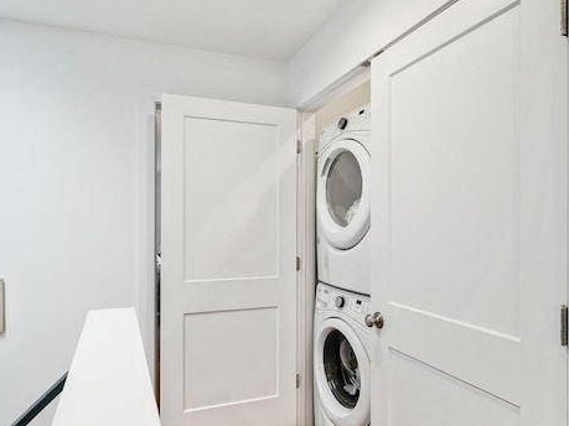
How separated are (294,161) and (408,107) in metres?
1.01

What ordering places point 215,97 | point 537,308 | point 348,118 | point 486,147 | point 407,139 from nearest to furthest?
1. point 537,308
2. point 486,147
3. point 407,139
4. point 348,118
5. point 215,97

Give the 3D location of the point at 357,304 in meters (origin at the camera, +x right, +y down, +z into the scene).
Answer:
(0.36, 0.45, 1.86)

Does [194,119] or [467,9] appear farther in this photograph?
[194,119]

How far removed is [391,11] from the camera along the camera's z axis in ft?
4.95

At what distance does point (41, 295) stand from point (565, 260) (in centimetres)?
231

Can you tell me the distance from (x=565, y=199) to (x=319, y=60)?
1556 millimetres

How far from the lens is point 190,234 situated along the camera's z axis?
82.8 inches

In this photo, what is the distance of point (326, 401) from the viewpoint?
207 cm

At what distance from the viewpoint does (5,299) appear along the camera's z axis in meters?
1.97

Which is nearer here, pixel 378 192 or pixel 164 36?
pixel 378 192

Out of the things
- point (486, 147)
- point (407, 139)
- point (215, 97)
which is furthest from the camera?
point (215, 97)

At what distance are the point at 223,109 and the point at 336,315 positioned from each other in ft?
4.34

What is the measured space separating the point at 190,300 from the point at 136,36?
1.55m

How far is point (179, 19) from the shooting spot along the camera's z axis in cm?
200

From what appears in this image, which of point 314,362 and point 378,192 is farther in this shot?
point 314,362

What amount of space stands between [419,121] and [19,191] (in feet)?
6.63

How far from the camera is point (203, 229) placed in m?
2.13

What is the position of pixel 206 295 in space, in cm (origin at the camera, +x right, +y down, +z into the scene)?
(-44, 47, 212)

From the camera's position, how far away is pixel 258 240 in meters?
2.24

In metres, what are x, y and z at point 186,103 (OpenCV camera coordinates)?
(-0.55, -0.61, 2.10)

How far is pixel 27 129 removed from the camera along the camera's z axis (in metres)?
2.03

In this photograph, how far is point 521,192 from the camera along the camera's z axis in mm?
984
